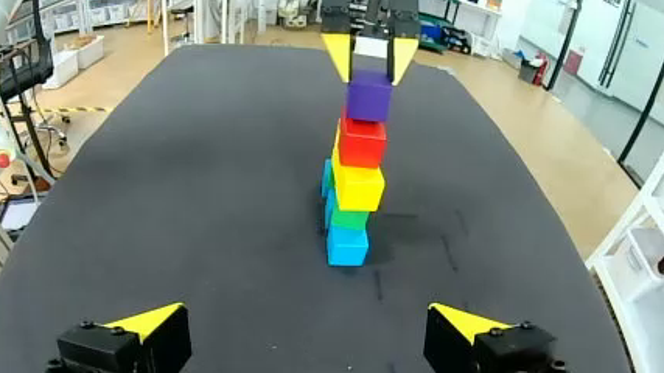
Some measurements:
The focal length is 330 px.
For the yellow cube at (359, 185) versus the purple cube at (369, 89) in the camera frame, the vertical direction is down.
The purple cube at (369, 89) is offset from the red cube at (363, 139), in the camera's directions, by 0.3 cm right, 3.3 cm up and 1.6 cm back.
